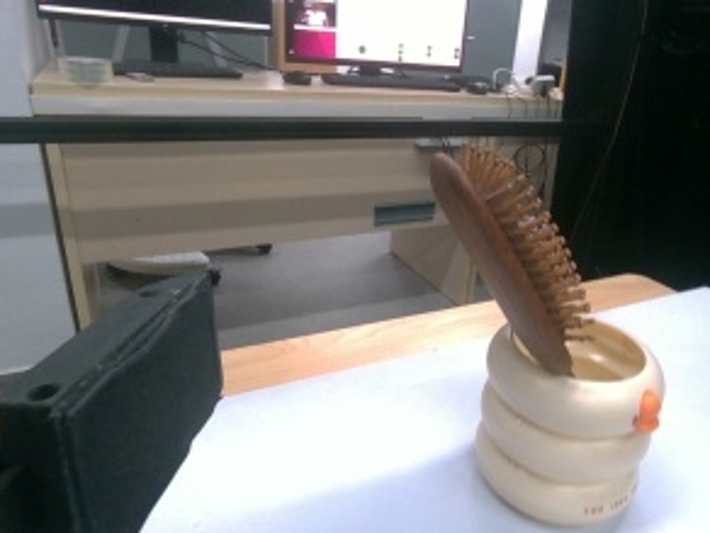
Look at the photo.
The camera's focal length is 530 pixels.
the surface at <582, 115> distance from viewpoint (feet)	4.5
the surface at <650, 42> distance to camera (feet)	4.2
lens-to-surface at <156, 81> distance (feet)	4.5
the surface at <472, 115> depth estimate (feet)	5.1
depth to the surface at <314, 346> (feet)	1.7
